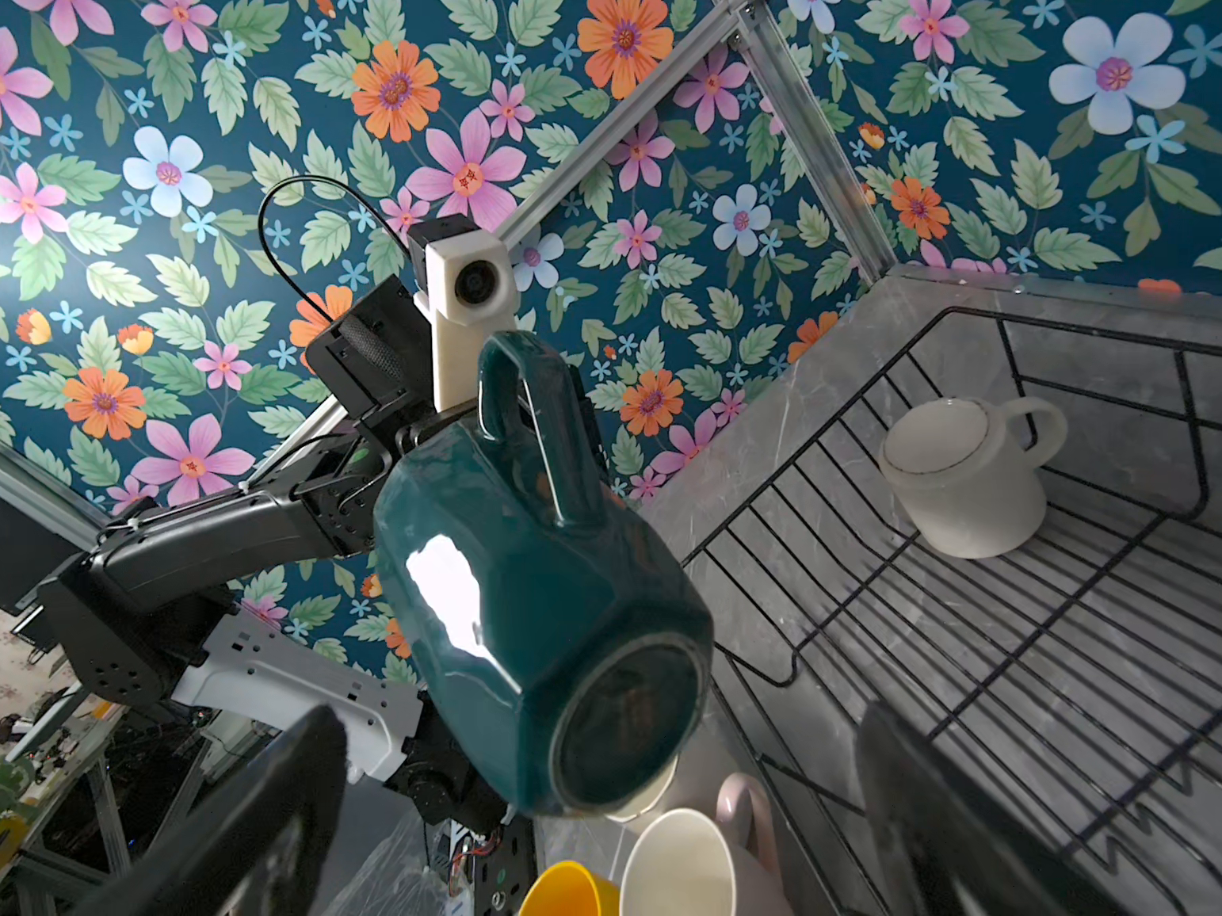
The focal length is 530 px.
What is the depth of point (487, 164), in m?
0.68
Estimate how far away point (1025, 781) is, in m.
0.31
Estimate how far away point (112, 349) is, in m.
0.67
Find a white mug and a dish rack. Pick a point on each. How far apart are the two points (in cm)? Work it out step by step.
White mug: at (958, 471), depth ≈ 35.2 cm
Dish rack: at (1101, 663), depth ≈ 31.9 cm
Difference in the image plane ≈ 12.2 cm
Depth difference = 35.2 − 31.9 = 3.3 cm
Straight-line distance = √(difference in the image plane² + depth difference²) = √(12.2² + 3.3²) = 12.6 cm
